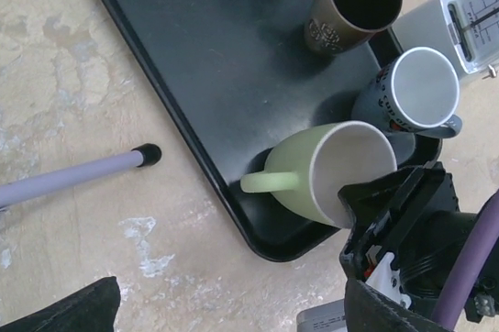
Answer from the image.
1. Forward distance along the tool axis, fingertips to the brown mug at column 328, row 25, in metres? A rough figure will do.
Around 0.27 metres
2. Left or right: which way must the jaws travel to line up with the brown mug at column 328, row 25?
Right
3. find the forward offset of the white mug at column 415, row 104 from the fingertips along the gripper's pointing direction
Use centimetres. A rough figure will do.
Around 25 centimetres
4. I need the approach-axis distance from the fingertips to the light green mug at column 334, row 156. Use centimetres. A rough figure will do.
Around 18 centimetres
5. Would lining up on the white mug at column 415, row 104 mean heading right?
Yep
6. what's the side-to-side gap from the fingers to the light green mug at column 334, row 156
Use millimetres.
77 millimetres right
